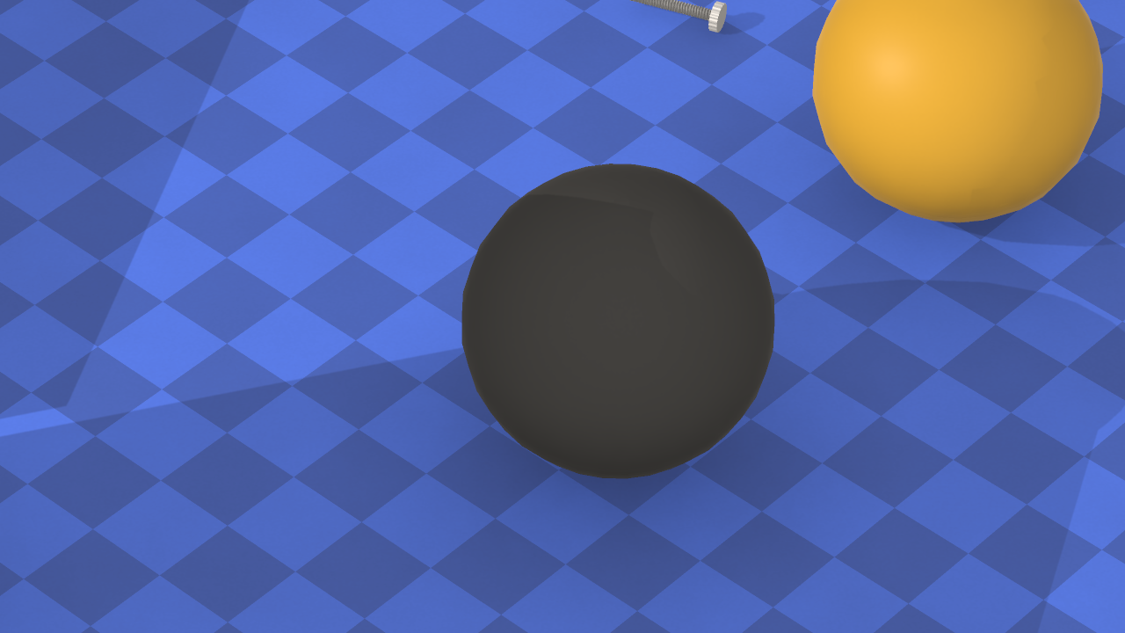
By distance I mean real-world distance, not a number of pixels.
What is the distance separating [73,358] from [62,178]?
61mm

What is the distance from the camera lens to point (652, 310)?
1004 millimetres

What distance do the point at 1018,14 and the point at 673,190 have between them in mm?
103

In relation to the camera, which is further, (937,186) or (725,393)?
(937,186)

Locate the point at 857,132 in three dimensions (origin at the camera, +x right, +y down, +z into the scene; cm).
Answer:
(6.6, -4.1, 108.4)

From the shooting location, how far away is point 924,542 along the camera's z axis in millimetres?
1036

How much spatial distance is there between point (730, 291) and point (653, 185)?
0.028 m

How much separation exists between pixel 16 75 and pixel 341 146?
81 mm

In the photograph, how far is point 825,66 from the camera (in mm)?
1092

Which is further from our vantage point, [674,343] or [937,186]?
[937,186]

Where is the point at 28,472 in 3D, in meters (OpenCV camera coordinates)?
(-0.115, 0.034, 1.048)

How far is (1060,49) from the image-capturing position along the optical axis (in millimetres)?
1079

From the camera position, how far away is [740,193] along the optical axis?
1.119m

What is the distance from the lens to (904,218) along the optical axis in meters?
1.113

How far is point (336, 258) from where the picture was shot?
3.610 feet

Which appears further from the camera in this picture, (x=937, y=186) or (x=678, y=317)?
(x=937, y=186)

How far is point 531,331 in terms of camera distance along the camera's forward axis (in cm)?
100.9
